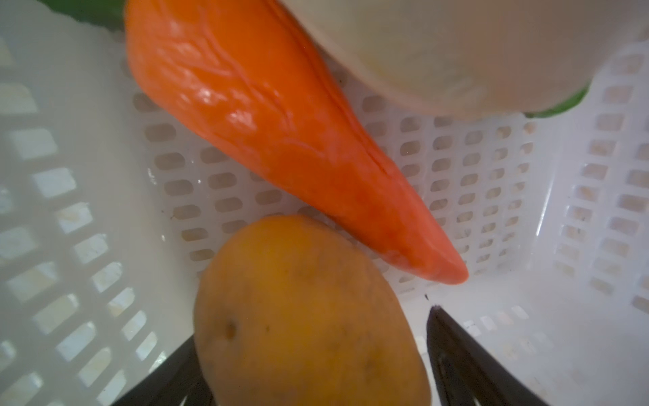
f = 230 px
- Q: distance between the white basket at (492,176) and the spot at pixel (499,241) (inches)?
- 1.8 in
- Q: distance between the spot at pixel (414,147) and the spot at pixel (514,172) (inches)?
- 2.5 in
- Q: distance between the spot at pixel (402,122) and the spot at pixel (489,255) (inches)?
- 4.1 in
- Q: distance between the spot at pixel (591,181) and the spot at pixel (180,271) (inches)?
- 7.8 in
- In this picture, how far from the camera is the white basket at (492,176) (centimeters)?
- 11.9 cm
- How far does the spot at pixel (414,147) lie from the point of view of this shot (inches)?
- 4.1 in
